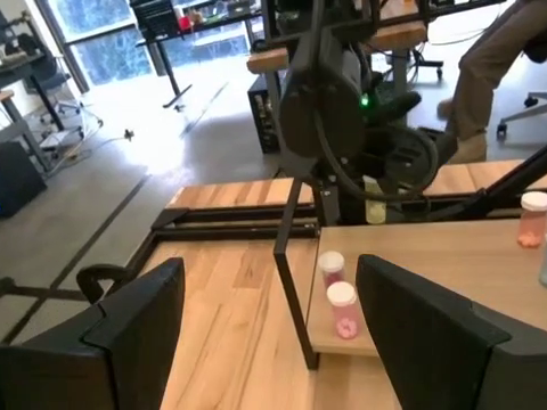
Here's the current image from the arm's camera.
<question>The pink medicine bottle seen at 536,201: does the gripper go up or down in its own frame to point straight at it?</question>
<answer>The gripper should go down.</answer>
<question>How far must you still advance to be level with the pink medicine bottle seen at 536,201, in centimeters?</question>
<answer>Roughly 26.7 centimeters ahead of the tips.</answer>
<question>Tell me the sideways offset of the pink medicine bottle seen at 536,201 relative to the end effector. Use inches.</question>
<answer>12.0 inches right, approximately.</answer>
